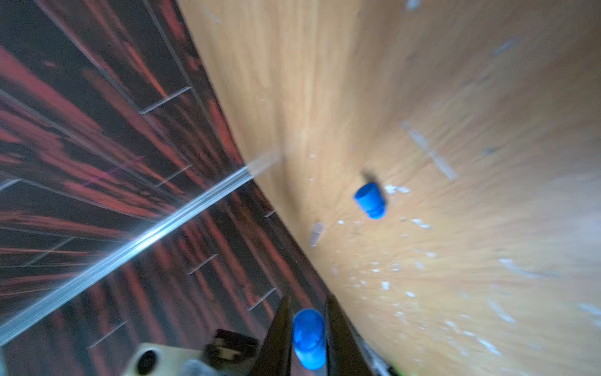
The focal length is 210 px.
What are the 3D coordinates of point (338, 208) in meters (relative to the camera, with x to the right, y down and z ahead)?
(0.036, 0.021, 0.218)

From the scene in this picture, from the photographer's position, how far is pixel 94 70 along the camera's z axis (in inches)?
13.14

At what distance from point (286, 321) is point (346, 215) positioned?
142mm

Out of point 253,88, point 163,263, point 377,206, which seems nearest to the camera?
point 377,206

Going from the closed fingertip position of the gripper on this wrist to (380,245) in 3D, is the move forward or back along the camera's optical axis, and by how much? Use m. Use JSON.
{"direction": "forward", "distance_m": 0.085}

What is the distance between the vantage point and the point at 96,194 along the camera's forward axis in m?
0.508

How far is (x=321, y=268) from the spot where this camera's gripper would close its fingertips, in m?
0.518

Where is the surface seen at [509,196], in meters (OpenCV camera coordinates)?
(0.070, 0.003, 0.072)

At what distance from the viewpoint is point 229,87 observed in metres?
0.332

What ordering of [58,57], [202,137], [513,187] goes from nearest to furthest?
[513,187]
[58,57]
[202,137]

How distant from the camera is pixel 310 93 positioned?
0.141 m

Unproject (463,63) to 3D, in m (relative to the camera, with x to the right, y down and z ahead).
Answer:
(0.047, -0.034, 0.062)

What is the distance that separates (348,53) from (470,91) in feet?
0.173

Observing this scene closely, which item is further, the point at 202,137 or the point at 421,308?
the point at 202,137

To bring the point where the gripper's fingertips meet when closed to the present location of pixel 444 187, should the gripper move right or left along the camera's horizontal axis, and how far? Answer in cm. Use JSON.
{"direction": "right", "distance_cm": 6.0}

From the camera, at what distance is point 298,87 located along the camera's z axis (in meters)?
0.149

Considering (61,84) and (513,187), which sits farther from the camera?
(61,84)

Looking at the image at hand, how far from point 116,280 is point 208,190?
436 mm

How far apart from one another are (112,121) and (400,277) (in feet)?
1.777

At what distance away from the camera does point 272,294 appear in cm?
77.7

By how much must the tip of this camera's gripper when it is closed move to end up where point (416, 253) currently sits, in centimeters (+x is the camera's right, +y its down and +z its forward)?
(7.4, -0.9, 4.5)

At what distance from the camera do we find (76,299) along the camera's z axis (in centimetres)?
74.1

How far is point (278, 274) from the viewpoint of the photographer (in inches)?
31.40

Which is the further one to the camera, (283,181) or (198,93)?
(198,93)

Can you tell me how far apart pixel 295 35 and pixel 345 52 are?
0.042m

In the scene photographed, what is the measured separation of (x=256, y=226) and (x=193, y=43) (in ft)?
1.979

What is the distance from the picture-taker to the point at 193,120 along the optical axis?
532 millimetres
